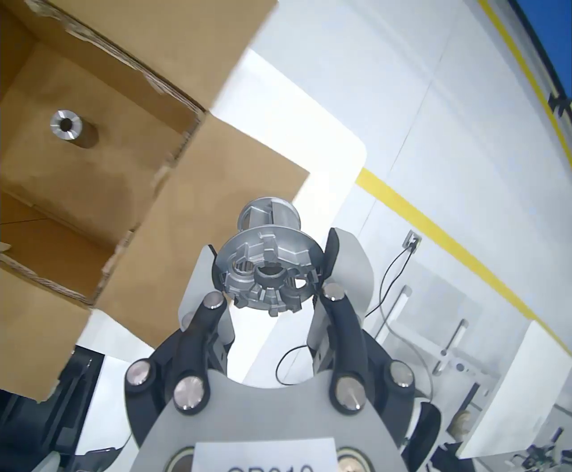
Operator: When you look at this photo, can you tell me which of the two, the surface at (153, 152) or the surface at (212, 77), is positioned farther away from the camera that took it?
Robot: surface at (153, 152)
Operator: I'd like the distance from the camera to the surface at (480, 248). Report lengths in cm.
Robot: 155.3
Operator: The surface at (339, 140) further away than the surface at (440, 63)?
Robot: no
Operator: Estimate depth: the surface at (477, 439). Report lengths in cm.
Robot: 69.3
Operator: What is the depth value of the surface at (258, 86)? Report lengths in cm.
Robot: 37.7
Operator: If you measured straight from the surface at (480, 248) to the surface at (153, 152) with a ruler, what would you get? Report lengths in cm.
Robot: 209.5
